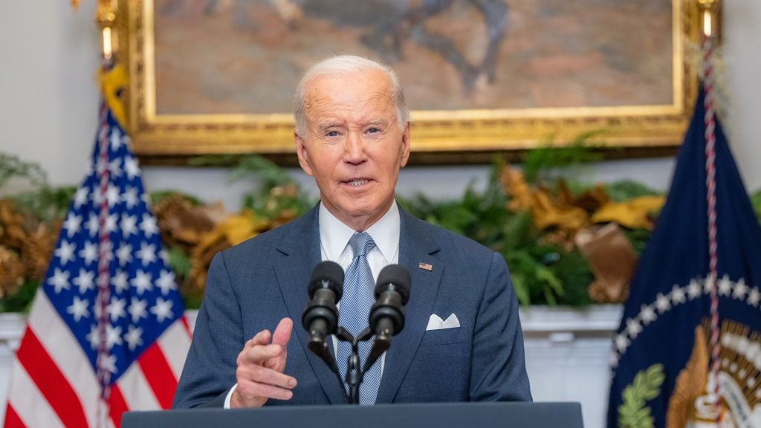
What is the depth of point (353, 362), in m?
4.14
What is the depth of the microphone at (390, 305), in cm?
403.5
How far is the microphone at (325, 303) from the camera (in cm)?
402.7
